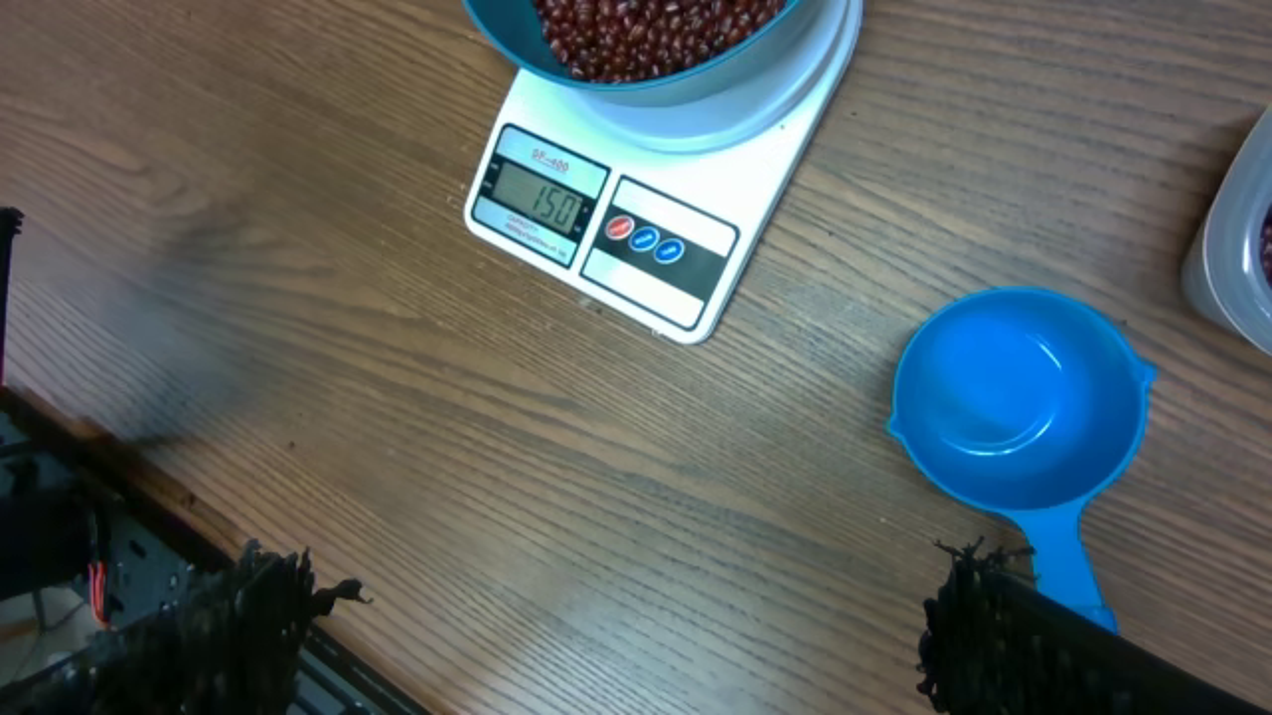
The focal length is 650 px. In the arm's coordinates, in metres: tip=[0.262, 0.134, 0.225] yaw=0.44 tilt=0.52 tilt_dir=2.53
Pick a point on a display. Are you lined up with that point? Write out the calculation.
Display: at (527, 191)
Where the gripper would land: (762, 432)
Error right in the image ≈ -0.122 m
Error up in the image ≈ 0.126 m
Image right, in the arm's axes = (cos(yaw), sin(yaw)) = (cos(0.44), sin(0.44)) = (0.905, 0.426)
Image up, in the arm's axes = (-sin(yaw), cos(yaw)) = (-0.426, 0.905)
Move = error right × image right + error up × image up = -0.122 × (0.905, 0.426) + 0.126 × (-0.426, 0.905) = (-0.164, 0.062) m
Goal = tip + move = (0.262, 0.134) + (-0.164, 0.062) = (0.098, 0.196) m
Length of the move = √((-0.164)² + 0.062²) = 0.175 m
Lined up (within 0.02 m)? 0.175 ≥ 0.02, so no
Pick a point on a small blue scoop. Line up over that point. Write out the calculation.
Small blue scoop: at (1018, 424)
Where the gripper would land: (762, 432)
Error right in the image ≈ 0.113 m
Error up in the image ≈ 0.008 m
Image right, in the arm's axes = (cos(yaw), sin(yaw)) = (cos(0.44), sin(0.44)) = (0.905, 0.426)
Image up, in the arm's axes = (-sin(yaw), cos(yaw)) = (-0.426, 0.905)
Move = error right × image right + error up × image up = 0.113 × (0.905, 0.426) + 0.008 × (-0.426, 0.905) = (0.099, 0.055) m
Goal = tip + move = (0.262, 0.134) + (0.099, 0.055) = (0.361, 0.189) m
Length of the move = √(0.099² + 0.055²) = 0.113 m
Already lined up (within 0.02 m)? 0.113 ≥ 0.02, so no
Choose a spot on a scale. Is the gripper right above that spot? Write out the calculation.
Scale: at (625, 195)
Where the gripper would land: (762, 432)
Error right in the image ≈ -0.067 m
Error up in the image ≈ 0.119 m
Image right, in the arm's axes = (cos(yaw), sin(yaw)) = (cos(0.44), sin(0.44)) = (0.905, 0.426)
Image up, in the arm's axes = (-sin(yaw), cos(yaw)) = (-0.426, 0.905)
Move = error right × image right + error up × image up = -0.067 × (0.905, 0.426) + 0.119 × (-0.426, 0.905) = (-0.111, 0.079) m
Goal = tip + move = (0.262, 0.134) + (-0.111, 0.079) = (0.151, 0.213) m
Length of the move = √((-0.111)² + 0.079²) = 0.136 m
Lined up (within 0.02 m)? 0.136 ≥ 0.02, so no
